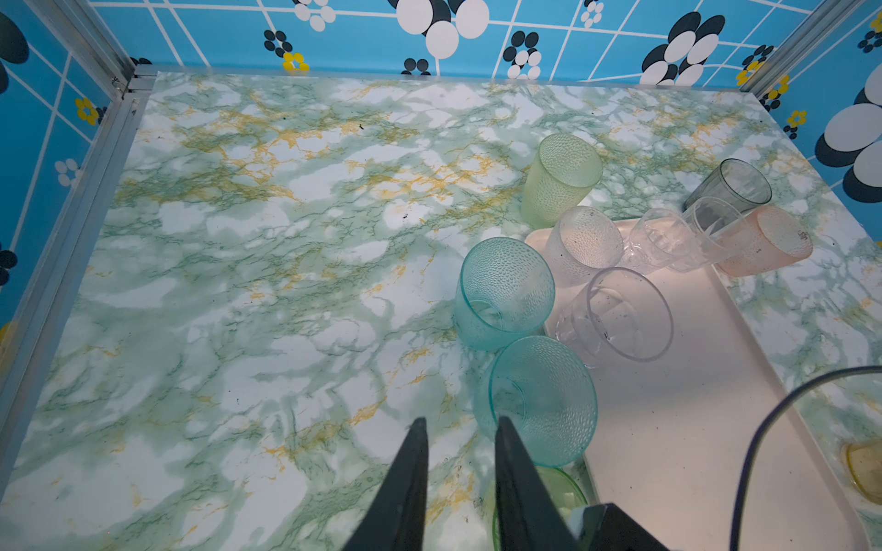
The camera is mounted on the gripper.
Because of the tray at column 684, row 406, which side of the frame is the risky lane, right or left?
Right.
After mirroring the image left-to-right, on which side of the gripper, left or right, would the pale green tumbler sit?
Left.
